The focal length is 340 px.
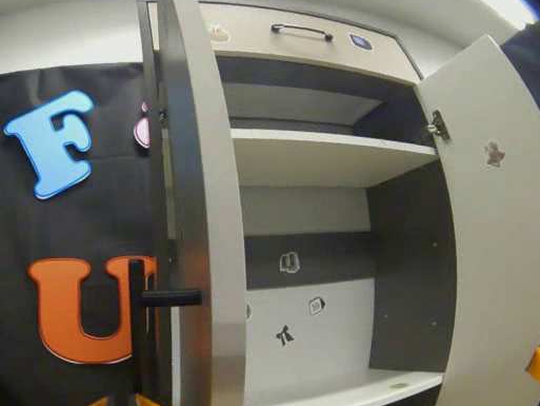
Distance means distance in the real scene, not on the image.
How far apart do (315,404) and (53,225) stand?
67.5 cm

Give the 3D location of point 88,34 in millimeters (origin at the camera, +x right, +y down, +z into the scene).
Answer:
(-772, -1008, 1327)

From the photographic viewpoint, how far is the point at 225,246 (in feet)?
0.44

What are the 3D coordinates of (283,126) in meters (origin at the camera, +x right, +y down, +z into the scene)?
(0.037, -0.174, 0.675)

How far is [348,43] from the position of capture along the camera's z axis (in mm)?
511

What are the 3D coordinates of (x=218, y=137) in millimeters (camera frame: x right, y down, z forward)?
(-21, -33, 147)

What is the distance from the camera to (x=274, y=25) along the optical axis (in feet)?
1.50

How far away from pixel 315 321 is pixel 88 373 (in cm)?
51.3

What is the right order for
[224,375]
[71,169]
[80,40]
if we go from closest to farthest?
1. [224,375]
2. [71,169]
3. [80,40]

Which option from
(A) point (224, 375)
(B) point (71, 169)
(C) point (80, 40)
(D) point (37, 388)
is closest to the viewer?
(A) point (224, 375)

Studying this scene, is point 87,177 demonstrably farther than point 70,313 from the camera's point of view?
Yes

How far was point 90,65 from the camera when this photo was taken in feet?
2.64

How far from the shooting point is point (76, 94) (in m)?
0.75

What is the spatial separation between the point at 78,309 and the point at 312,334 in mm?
513

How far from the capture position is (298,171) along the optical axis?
56.6 centimetres

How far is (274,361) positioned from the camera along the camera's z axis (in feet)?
2.02

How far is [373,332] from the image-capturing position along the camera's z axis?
701mm

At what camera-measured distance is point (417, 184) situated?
597 mm

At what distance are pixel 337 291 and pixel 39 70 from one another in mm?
1011

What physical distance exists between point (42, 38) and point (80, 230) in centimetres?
136.7

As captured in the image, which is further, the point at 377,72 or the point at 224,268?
the point at 377,72

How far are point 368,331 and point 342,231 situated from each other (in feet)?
0.85
